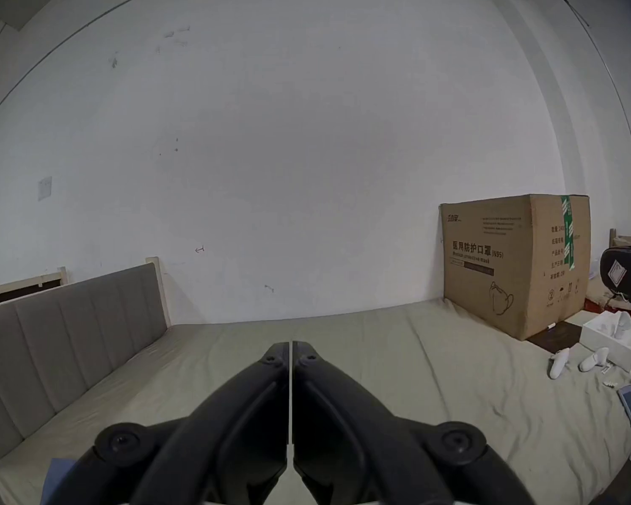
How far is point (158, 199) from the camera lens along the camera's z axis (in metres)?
1.06

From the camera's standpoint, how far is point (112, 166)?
1013mm

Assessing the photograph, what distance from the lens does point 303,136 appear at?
108.0 cm

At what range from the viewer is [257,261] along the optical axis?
113.1 cm

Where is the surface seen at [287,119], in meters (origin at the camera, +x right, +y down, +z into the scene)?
(-0.128, -0.656, 1.064)

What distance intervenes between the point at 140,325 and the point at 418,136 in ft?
5.37

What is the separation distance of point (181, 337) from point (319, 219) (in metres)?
0.86

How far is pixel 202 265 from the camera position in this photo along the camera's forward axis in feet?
3.66

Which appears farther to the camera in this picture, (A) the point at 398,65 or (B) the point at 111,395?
(A) the point at 398,65

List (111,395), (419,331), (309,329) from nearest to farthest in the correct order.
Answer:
(111,395) → (419,331) → (309,329)

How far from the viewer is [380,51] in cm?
103.7

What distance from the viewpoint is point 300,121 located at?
1.07 m

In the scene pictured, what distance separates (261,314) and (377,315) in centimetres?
56.4

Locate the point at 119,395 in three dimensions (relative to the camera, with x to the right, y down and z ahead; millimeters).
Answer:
(-583, 453, 483)

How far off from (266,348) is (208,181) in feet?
2.71

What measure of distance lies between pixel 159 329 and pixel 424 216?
4.754ft

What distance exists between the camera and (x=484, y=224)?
83.7 centimetres

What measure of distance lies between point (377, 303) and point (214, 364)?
32.17 inches

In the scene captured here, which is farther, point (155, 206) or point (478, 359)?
point (155, 206)

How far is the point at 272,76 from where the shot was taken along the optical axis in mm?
1030

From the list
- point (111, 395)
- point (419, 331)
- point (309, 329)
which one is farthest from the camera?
point (309, 329)

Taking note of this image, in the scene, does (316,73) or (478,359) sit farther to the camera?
(316,73)

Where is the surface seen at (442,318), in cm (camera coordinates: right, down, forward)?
(55.6, 28.7, 93.6)
